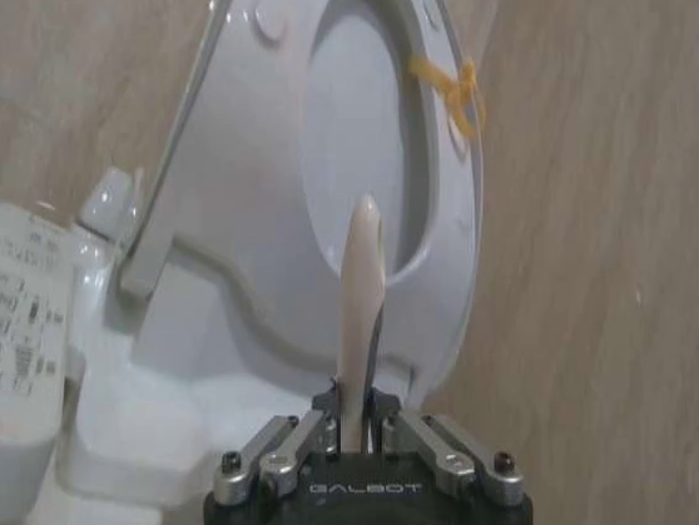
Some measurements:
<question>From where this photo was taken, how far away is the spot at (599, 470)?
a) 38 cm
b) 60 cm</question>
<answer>b)</answer>
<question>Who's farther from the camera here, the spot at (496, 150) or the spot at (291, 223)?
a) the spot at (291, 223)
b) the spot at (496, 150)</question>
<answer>b)</answer>
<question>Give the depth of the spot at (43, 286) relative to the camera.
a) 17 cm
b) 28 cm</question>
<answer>b)</answer>
